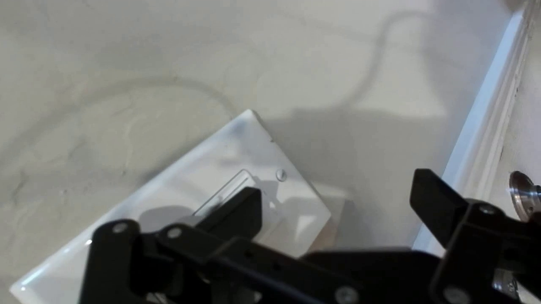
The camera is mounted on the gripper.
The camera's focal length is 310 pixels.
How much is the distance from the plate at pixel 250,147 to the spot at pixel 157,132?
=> Between the plate at pixel 250,147 and the spot at pixel 157,132, the distance is 4.7 cm.
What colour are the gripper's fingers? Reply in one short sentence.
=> The gripper's fingers are black.
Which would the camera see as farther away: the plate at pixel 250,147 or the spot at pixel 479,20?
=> Between the plate at pixel 250,147 and the spot at pixel 479,20, the greater distance from the camera belongs to the spot at pixel 479,20.
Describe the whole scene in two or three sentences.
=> A gripper is held close to a pale wall with a switch plate mounted on it. Soft shadows fall across the wall, and raised trim runs along the right side. A shiny metal object is partly visible at the right edge.
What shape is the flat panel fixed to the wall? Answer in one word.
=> Rectangular
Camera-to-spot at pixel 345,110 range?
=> Seen from the camera, the spot at pixel 345,110 lies at a depth of 22.5 cm.
